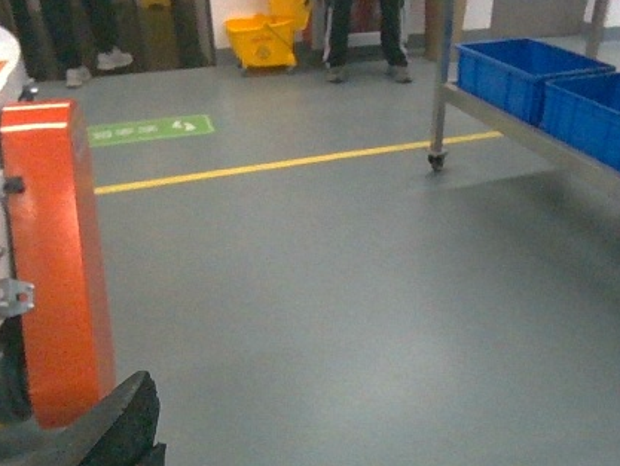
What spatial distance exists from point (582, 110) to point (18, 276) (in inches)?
60.54

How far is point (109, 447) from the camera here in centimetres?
8.5

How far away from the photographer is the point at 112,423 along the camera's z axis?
85 mm

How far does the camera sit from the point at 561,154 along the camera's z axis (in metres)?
1.78

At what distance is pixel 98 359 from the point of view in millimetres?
845

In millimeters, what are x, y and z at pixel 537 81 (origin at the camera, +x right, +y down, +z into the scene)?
(723, -484, 1872)

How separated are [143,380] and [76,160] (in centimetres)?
80.5

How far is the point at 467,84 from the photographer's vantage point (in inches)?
88.59

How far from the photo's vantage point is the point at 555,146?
1.80 metres

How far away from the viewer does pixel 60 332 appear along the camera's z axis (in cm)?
80.6

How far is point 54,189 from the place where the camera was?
80.6 centimetres

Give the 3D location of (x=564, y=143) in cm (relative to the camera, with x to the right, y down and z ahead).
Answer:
(78.1, -27.5, 180.1)

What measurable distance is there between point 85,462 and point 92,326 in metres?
0.80

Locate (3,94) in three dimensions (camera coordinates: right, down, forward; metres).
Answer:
(-0.417, -0.190, 0.859)

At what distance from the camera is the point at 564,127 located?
70.75 inches
